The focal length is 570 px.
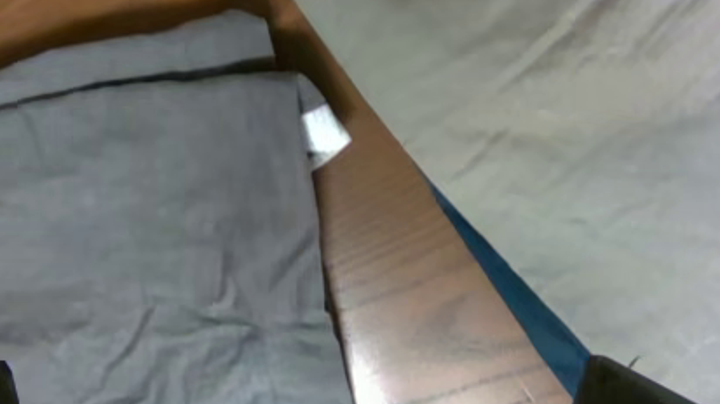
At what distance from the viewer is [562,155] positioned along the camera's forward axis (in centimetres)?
32.1

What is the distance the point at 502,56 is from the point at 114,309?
0.872 ft

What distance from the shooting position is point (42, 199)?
315mm

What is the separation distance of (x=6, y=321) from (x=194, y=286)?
0.401 ft

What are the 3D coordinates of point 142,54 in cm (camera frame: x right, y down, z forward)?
(-12.0, -8.1, 29.9)

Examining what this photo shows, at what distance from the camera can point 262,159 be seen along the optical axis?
318 mm

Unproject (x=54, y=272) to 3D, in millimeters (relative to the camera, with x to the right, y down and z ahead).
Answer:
(-185, 43, 322)

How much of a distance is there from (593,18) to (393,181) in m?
0.133

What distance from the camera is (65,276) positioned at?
323 mm

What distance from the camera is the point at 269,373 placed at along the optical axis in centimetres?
33.9

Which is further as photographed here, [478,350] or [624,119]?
[478,350]

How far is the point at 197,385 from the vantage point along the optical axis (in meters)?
0.338

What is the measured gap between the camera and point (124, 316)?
32.9 cm

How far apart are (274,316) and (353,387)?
0.065 m

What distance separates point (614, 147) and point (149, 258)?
0.880 feet

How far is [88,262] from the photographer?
0.322 m

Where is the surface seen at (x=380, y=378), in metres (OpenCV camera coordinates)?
(0.011, 0.106, 0.342)

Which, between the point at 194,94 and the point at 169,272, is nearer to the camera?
the point at 194,94

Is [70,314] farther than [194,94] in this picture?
Yes

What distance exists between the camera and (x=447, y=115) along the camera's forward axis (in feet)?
1.034

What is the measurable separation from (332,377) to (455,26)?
21.2 centimetres
